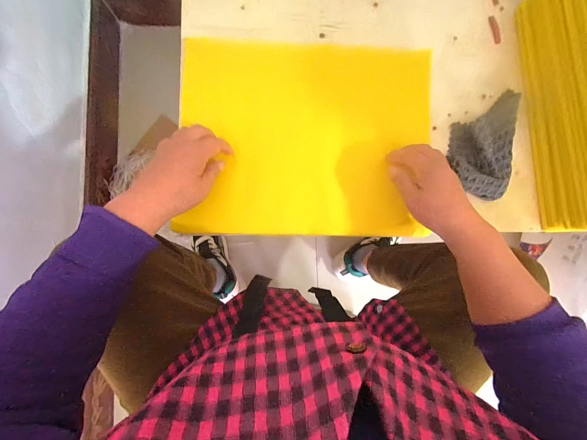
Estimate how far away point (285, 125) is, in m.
0.36
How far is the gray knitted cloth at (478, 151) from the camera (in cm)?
38.7
